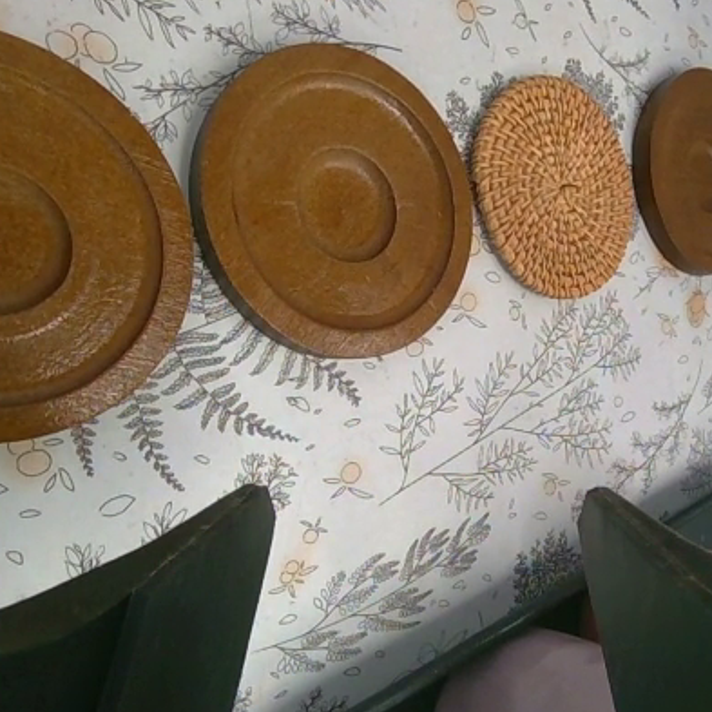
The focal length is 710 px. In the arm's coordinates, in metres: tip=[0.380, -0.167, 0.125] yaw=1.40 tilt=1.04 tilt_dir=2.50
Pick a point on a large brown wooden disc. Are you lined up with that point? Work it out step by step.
Large brown wooden disc: pixel (24, 227)
Spot straight below the gripper: (225, 464)
Gap right in the picture ≈ -0.061 m
Gap up in the picture ≈ 0.070 m
Picture right, in the arm's axes = (cos(yaw), sin(yaw)) = (cos(1.40), sin(1.40)) = (0.170, 0.985)
Picture up, in the arm's axes = (-sin(yaw), cos(yaw)) = (-0.985, 0.170)
Move = gap right * picture right + gap up * picture up = -0.061 * (0.170, 0.985) + 0.070 * (-0.985, 0.170) = (-0.079, -0.048) m
New position = tip + move = (0.380, -0.167) + (-0.079, -0.048) = (0.301, -0.215) m
Length of the move = sqrt((-0.079)^2 + (-0.048)^2) = 0.092 m
Lined up (within 0.02 m)? 0.092 >= 0.02, so no
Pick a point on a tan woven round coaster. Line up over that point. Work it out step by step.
Tan woven round coaster: pixel (551, 169)
Spot straight below the gripper: (225, 464)
Gap right in the picture ≈ 0.144 m
Gap up in the picture ≈ 0.126 m
Picture right, in the arm's axes = (cos(yaw), sin(yaw)) = (cos(1.40), sin(1.40)) = (0.170, 0.985)
Picture up, in the arm's axes = (-sin(yaw), cos(yaw)) = (-0.985, 0.170)
Move = gap right * picture right + gap up * picture up = 0.144 * (0.170, 0.985) + 0.126 * (-0.985, 0.170) = (-0.100, 0.163) m
New position = tip + move = (0.380, -0.167) + (-0.100, 0.163) = (0.280, -0.004) m
Length of the move = sqrt((-0.100)^2 + 0.163^2) = 0.191 m
Lined up to begin with (within 0.02 m)? 0.191 >= 0.02, so no
